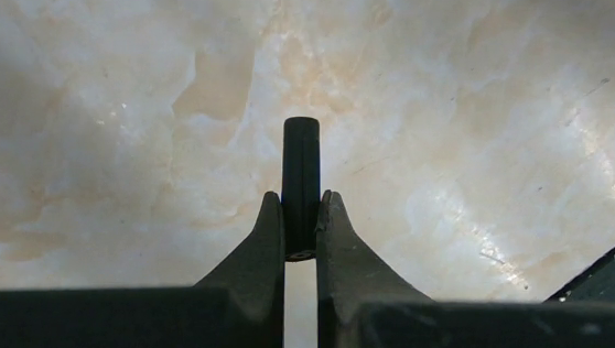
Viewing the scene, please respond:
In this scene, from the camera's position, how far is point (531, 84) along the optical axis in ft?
0.771

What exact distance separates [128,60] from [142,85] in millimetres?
12

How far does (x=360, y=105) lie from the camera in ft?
0.726

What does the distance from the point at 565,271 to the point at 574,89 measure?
0.121 meters

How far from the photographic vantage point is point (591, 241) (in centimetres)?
29.2

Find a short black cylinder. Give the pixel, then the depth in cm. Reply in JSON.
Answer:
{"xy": [301, 163], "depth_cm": 13.8}

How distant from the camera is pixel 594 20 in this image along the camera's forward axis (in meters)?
0.226

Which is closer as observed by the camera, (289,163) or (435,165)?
(289,163)

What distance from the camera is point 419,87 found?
0.223 metres

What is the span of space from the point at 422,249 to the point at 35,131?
0.200 metres

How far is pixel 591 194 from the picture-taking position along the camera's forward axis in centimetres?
27.5

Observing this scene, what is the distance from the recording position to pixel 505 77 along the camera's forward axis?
230 mm

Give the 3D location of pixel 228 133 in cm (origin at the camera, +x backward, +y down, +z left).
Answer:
(-21.5, -1.8, 3.6)

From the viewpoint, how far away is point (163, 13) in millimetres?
186

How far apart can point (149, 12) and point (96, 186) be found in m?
0.082

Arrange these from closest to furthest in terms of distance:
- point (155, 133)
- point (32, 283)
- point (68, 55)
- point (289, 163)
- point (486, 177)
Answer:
point (289, 163) → point (68, 55) → point (155, 133) → point (32, 283) → point (486, 177)

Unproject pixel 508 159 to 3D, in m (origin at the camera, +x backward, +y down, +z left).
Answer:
(-0.252, -0.008, -0.107)

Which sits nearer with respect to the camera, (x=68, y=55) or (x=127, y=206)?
(x=68, y=55)
